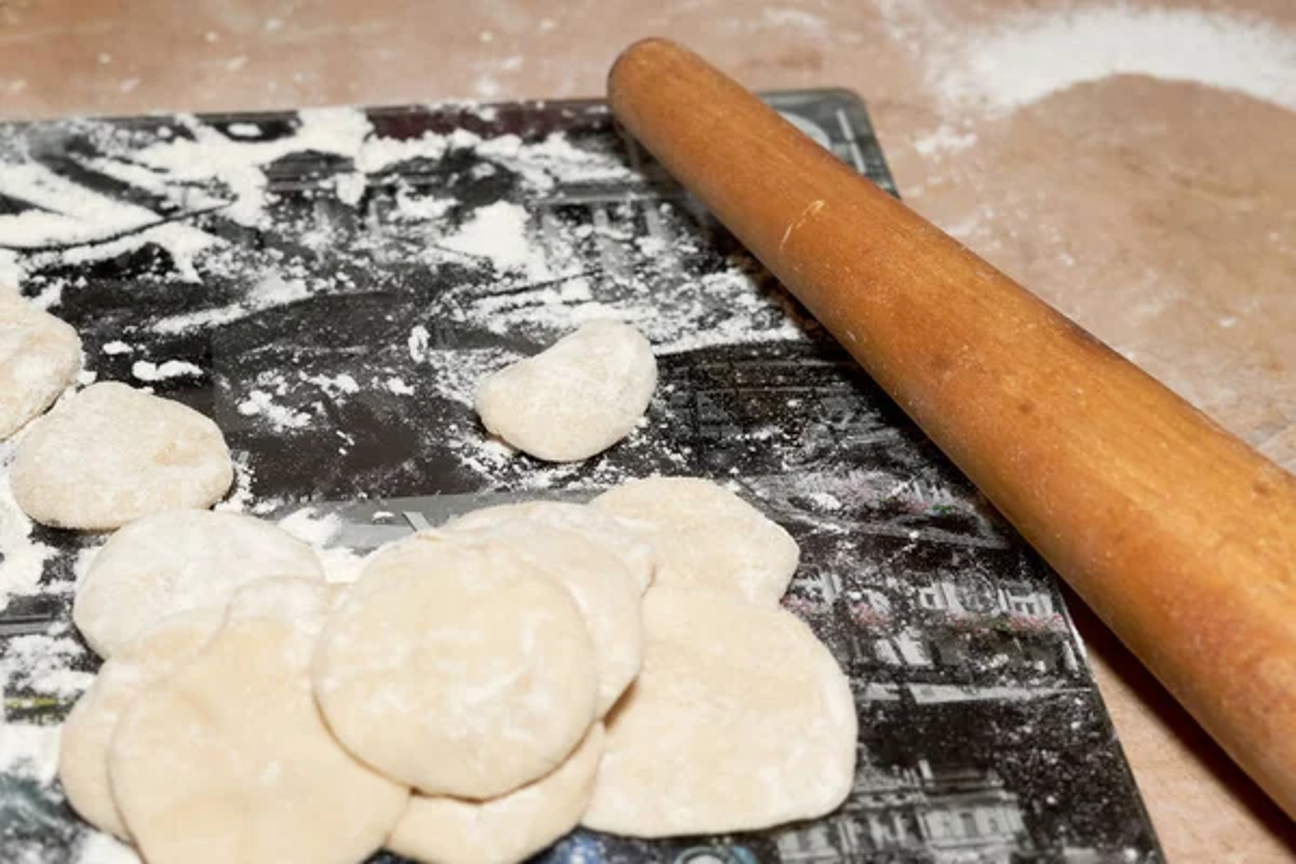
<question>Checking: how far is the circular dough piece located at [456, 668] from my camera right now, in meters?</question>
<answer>0.547 m.</answer>
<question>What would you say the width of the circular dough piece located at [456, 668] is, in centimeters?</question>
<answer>My estimate is 7.3 cm.</answer>
